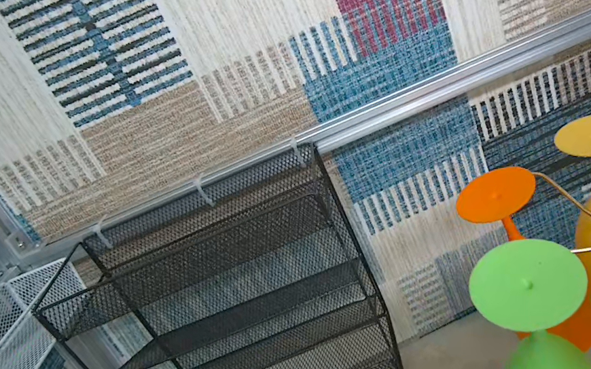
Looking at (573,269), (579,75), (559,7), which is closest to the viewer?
(573,269)

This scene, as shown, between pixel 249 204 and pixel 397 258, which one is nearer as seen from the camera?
pixel 249 204

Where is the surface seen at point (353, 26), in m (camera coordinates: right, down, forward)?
(0.077, -0.194, 0.581)

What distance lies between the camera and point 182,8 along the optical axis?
1.862 feet

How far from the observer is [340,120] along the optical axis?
58.4 centimetres

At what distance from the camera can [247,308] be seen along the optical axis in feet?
2.258

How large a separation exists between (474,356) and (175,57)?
575 mm

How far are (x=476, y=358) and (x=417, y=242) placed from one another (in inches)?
7.17

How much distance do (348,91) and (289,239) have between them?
22.1 cm

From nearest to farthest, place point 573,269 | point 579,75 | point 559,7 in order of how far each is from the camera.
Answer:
point 573,269
point 559,7
point 579,75

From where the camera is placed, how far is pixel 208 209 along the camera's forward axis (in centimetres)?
62.3

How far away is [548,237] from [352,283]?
34.8 centimetres

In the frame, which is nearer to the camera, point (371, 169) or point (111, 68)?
point (111, 68)

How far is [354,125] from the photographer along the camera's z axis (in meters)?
0.579

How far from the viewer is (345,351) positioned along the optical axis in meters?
0.717

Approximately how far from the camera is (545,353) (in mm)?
308

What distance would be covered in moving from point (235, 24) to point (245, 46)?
28 mm

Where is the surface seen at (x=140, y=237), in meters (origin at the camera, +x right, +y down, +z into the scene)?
(-0.192, 0.060, 0.643)

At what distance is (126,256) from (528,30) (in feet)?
2.028

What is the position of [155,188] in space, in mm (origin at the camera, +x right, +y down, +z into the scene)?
(-181, 2, 664)

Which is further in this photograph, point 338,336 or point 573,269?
point 338,336

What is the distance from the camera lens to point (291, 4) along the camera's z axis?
56.7 centimetres

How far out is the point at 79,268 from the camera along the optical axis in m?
0.655
